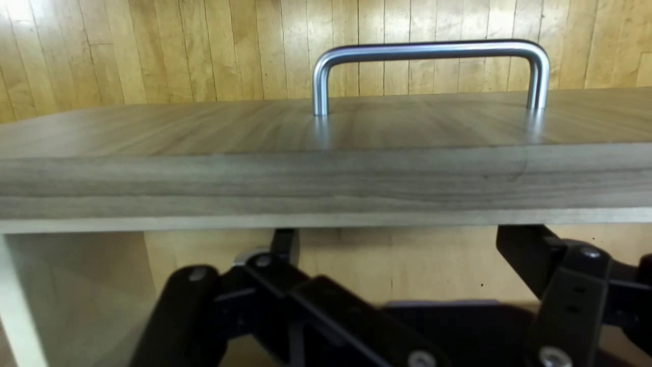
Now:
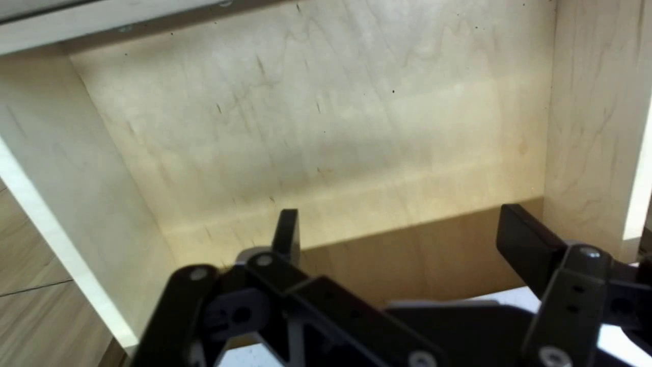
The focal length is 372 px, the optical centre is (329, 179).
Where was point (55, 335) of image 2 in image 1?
out of view
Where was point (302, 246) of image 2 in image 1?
hidden
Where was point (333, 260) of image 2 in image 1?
hidden
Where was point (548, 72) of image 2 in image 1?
out of view
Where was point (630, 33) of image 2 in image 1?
out of view
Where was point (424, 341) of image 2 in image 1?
on the gripper
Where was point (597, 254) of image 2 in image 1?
on the gripper
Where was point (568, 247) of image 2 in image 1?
on the gripper
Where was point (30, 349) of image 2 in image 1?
out of view
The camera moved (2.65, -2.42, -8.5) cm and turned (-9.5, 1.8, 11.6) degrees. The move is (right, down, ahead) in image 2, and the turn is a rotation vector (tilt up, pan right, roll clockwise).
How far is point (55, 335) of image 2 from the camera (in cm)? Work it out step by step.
Match in image 1: out of view, so can't triangulate
Depth by eye ≈ 32.9 cm
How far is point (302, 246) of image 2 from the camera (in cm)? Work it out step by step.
Match in image 1: hidden, so can't triangulate
Depth by eye ≈ 34.5 cm
